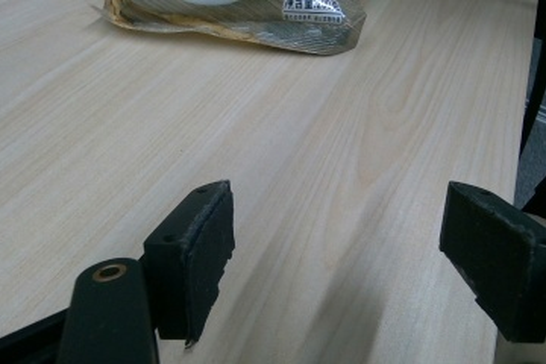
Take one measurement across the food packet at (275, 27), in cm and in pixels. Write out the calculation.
True size ≈ 13.1 cm
Edges: (126, 27), (361, 27)
Size in the image = 361 − 126 = 235 px
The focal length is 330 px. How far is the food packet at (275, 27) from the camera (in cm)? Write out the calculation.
Depth = focal length × true size / size in the image = 330 × 13.1 / 235 = 18.4 cm
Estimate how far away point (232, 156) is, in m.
0.15
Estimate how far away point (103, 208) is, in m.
0.13
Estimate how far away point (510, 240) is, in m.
0.07
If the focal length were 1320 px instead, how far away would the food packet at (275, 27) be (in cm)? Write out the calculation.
Depth = focal length × true size / size in the image = 1320 × 13.1 / 235 = 73.6 cm
